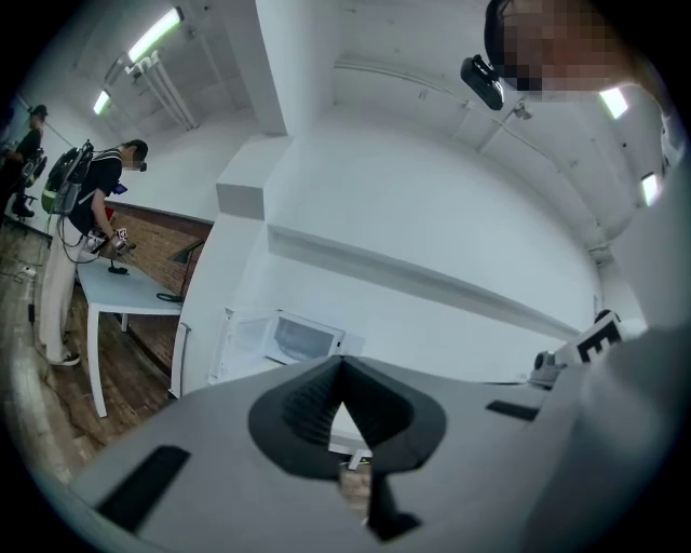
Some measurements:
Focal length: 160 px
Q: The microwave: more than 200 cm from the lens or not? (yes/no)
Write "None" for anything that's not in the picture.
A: No
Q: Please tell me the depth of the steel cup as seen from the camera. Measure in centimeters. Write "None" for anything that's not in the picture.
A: None
